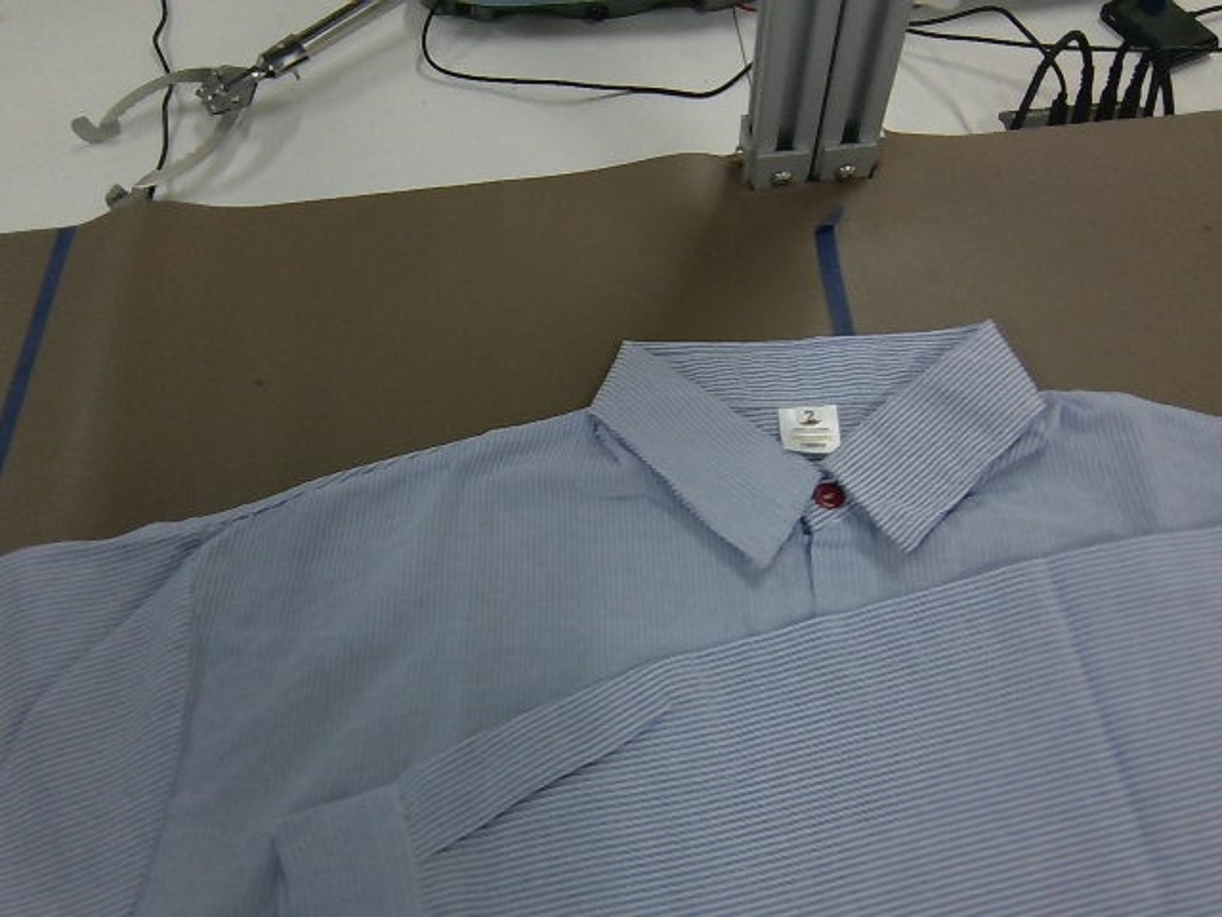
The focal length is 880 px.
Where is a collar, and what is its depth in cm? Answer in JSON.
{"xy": [948, 400], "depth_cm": 37.6}
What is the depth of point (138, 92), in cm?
65.9
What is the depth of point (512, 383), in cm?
40.8
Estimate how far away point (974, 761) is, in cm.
31.5
